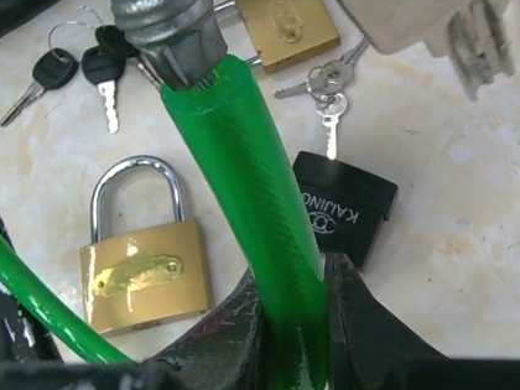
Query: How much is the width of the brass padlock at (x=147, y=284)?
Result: 6.7 cm
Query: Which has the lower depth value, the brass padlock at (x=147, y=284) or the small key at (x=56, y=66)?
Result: the brass padlock
